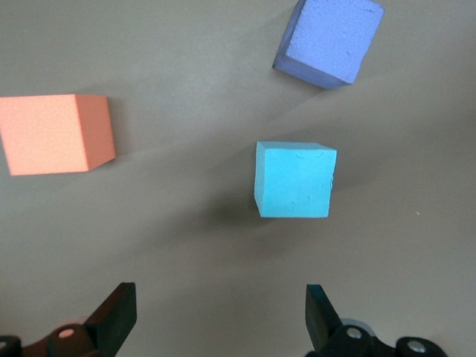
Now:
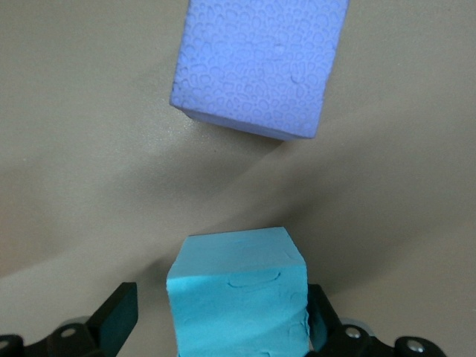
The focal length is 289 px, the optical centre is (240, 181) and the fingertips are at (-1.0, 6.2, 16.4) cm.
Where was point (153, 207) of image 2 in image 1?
[238, 119]
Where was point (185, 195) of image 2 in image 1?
[259, 115]
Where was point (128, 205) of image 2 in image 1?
[223, 116]
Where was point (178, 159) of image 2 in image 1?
[258, 92]
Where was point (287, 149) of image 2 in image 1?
[324, 95]
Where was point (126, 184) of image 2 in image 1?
[223, 103]
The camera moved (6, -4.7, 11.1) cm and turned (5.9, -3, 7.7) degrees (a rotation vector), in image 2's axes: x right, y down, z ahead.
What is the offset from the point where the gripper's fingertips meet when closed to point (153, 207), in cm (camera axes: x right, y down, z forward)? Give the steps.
Match in image 1: (238, 119)
Lens distortion: small
Corrected for the turn = (238, 119) rotated by (-5.9, 3, -7.7) degrees = (247, 149)
Disparity in x = 247 - 153 = 94 px
Pixels from centre = 247 - 240 = 7 px
Depth = (focal length × move right - pixels from centre × move ahead) / disparity = (289 × 6 - 7 × 11.1) / 94 = (1734 - 77.7) / 94 = 1656.3 / 94 = 17.6 cm
Right of the camera = (x - centre x) × depth / focal length = (153 - 240) × 17.6 / 289 = -5.3 cm
Down from the camera = (y - centre y) × depth / focal length = (207 - 181) × 17.6 / 289 = 1.6 cm
Offset = (right, down, depth) - fingertips = (-5.3, 1.6, 17.6) - (-1.0, 6.2, 16.4) = (-4.3, -4.6, 1.2) cm
Would the fingertips close on that exact spot? no
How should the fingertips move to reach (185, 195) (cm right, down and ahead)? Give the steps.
Match in image 1: (259, 115)
Lens distortion: small
Corrected for the turn = (259, 115) rotated by (-5.9, 3, -7.7) degrees = (267, 143)
Disparity in x = 267 - 185 = 82 px
Pixels from centre = 267 - 240 = 27 px
Depth = (focal length × move right - pixels from centre × move ahead) / disparity = (289 × 6 - 27 × 11.1) / 82 = (1734 - 299.7) / 82 = 1434.3 / 82 = 17.5 cm
Right of the camera = (x - centre x) × depth / focal length = (185 - 240) × 17.5 / 289 = -3.3 cm
Down from the camera = (y - centre y) × depth / focal length = (195 - 181) × 17.5 / 289 = 0.8 cm
Offset = (right, down, depth) - fingertips = (-3.3, 0.8, 17.5) - (-1.0, 6.2, 16.4) = (-2.3, -5.4, 1.1) cm
Would the fingertips close on that exact spot? no
